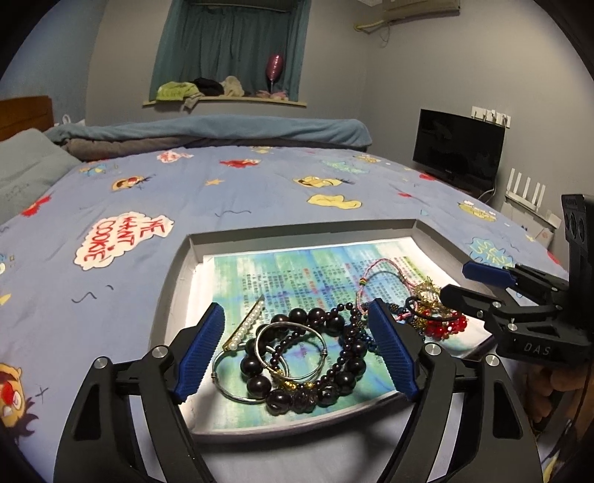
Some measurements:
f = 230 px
How much further from the lens than point (327, 381) is point (492, 253) (meters)?
Answer:
around 0.175 metres
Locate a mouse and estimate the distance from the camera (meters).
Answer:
not in frame
Guess how far the paper-lined tray at (297, 229) is from the lens. I need it in meters.
Answer:
around 0.248 metres
